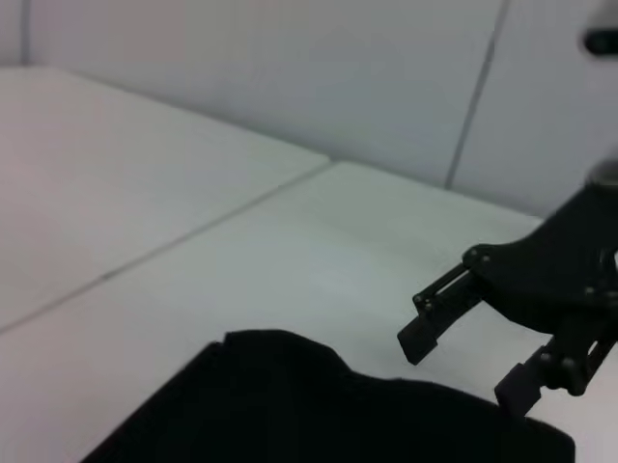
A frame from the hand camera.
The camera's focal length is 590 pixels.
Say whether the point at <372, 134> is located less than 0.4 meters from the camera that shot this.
No

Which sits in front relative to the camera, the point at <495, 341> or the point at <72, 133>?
point at <495, 341>

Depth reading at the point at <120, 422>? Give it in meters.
0.335

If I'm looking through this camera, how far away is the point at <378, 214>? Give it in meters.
0.696

